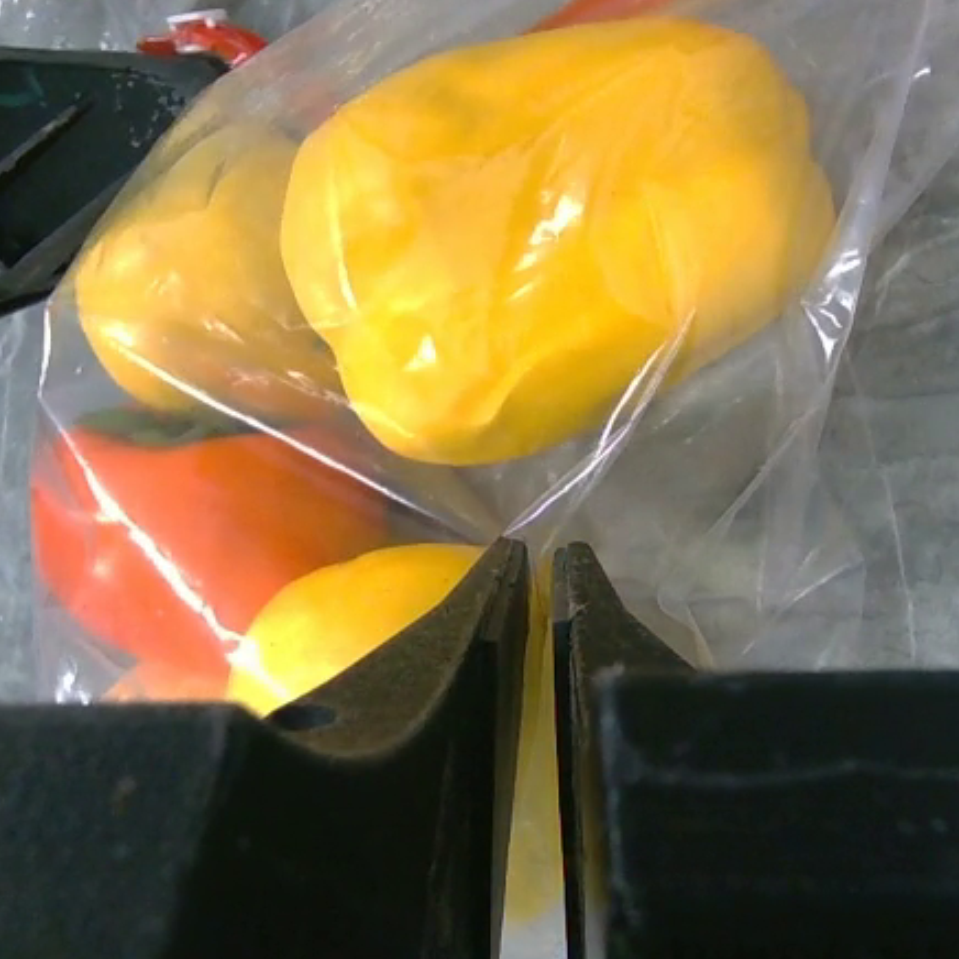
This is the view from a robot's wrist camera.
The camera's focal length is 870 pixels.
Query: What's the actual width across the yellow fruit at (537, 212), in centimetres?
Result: About 6.0 cm.
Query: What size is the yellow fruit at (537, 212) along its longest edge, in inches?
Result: About 3.5 in.
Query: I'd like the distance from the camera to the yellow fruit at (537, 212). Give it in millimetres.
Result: About 131 mm.
